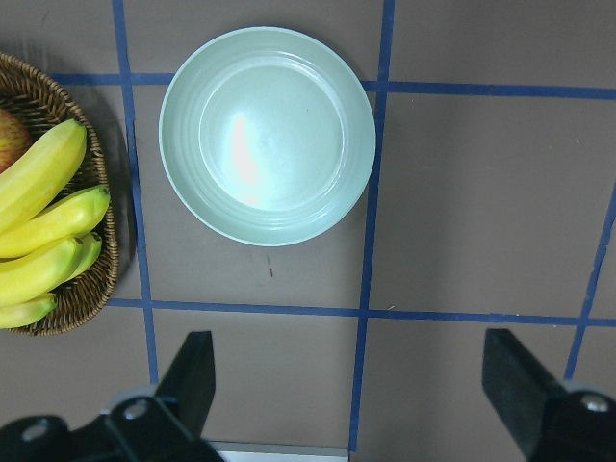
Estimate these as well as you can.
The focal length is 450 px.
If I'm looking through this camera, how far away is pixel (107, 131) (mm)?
Roughly 433 mm from the viewpoint.
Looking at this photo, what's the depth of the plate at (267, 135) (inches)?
About 16.7 in.
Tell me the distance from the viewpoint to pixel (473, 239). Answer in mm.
I'd say 458 mm.
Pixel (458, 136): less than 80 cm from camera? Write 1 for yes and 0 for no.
1
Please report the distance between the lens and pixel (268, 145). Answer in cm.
It's about 42.6 cm away.
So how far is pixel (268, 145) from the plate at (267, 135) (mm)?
10 mm or so.
